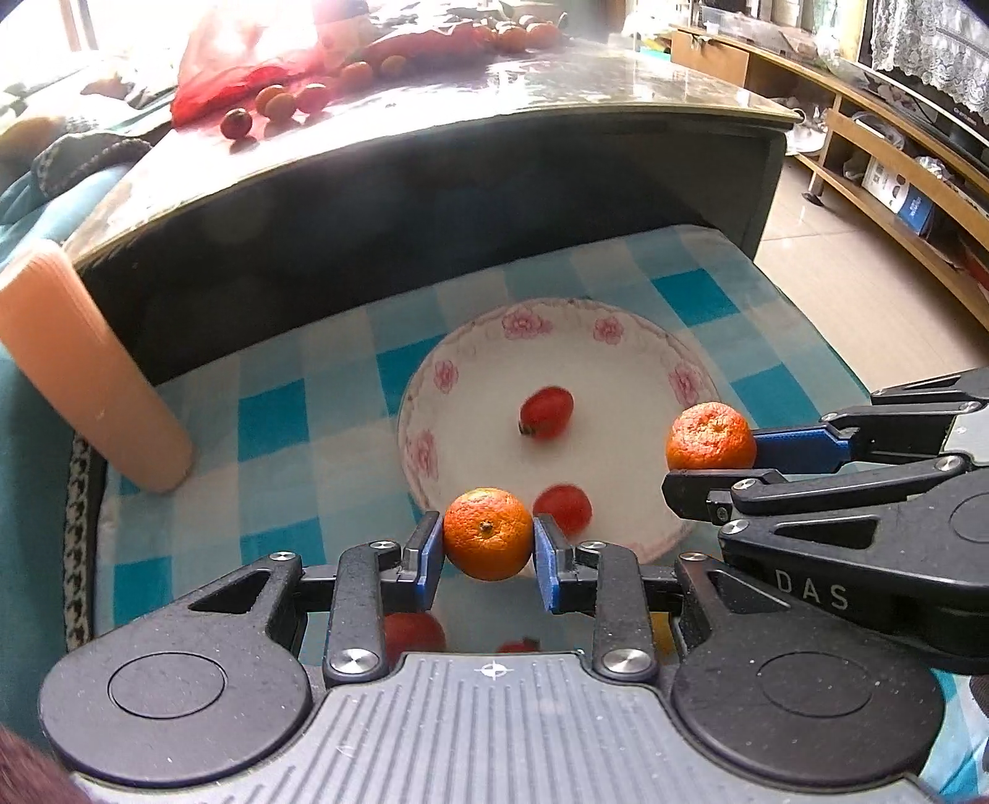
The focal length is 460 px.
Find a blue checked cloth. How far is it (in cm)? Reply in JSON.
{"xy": [290, 422], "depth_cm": 29.7}
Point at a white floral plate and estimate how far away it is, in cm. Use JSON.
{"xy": [630, 375], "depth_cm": 28.8}
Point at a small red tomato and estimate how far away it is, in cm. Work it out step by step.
Location: (544, 414)
Endpoints: (538, 438), (553, 386)
Size in the image = √((553 - 538)² + (438 - 386)²) = 54 px
Real size ≈ 3.1 cm
Depth = focal length · real size / size in the image = 460 · 3.1 / 54 = 26.4 cm
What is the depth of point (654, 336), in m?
0.279
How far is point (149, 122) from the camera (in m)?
0.495
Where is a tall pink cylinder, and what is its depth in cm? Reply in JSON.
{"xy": [97, 400], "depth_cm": 18.9}
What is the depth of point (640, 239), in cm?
37.2
